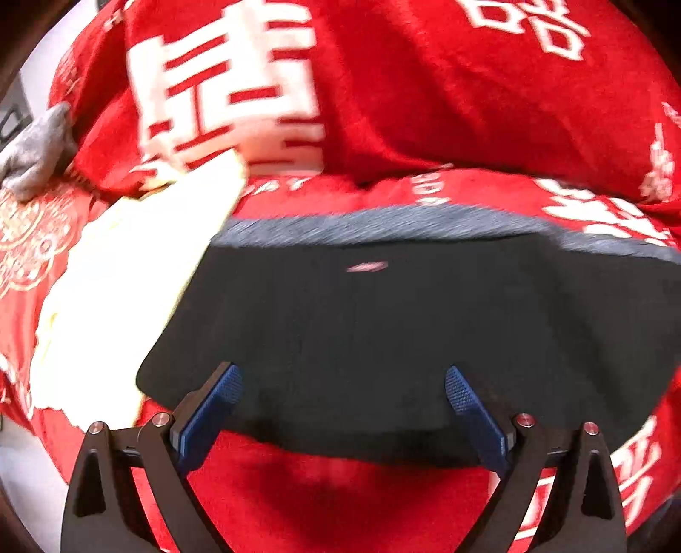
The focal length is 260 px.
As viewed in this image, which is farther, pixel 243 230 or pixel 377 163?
pixel 377 163

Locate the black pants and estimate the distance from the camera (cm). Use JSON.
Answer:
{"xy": [383, 332], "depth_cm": 16.5}

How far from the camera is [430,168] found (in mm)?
326

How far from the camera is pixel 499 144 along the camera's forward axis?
0.907 ft

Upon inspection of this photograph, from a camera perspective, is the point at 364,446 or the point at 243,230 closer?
the point at 364,446

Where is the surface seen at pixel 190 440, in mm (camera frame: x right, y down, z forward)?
(-48, 48, 63)

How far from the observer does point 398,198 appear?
301mm

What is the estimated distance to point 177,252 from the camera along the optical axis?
0.234m

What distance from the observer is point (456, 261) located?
0.188m

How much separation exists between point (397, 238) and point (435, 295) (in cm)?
5.7

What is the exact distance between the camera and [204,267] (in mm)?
208

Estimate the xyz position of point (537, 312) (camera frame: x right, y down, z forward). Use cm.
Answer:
(13.9, 1.6, 14.9)

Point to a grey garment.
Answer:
[33, 157]

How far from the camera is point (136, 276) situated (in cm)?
21.7

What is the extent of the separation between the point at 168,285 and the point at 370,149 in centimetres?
29.4

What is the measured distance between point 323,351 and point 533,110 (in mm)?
391

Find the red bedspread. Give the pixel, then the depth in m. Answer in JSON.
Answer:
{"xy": [340, 498], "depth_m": 0.117}

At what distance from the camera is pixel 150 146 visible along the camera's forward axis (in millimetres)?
286

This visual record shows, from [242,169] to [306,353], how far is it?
0.281 meters

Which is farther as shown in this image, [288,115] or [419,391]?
[288,115]
